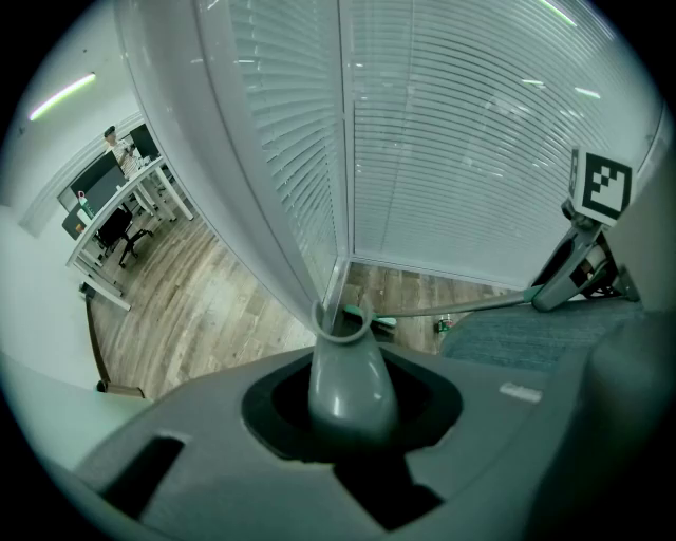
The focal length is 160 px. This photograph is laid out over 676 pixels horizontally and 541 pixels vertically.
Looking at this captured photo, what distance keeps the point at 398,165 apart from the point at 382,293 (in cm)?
58.3

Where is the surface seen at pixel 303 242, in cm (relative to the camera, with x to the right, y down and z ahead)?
(-8.7, -6.1, 36.1)

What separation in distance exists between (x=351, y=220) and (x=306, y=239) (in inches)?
14.05

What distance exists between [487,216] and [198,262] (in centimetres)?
180.6

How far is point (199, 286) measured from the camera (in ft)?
2.92

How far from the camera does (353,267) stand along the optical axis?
0.90 m

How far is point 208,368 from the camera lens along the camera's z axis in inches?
23.78

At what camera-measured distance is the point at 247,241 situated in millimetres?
154

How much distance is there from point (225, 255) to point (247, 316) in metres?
0.57

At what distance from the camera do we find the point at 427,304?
2.456ft

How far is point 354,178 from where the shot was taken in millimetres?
532

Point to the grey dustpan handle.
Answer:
(351, 372)

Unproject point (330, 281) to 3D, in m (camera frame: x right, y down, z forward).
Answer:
(-0.056, 0.064, 0.786)

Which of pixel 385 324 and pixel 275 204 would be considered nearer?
pixel 275 204

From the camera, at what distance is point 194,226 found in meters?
1.32

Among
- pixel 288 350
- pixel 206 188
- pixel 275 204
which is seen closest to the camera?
pixel 206 188

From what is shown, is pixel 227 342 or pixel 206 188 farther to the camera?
pixel 227 342

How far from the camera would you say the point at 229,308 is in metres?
0.80
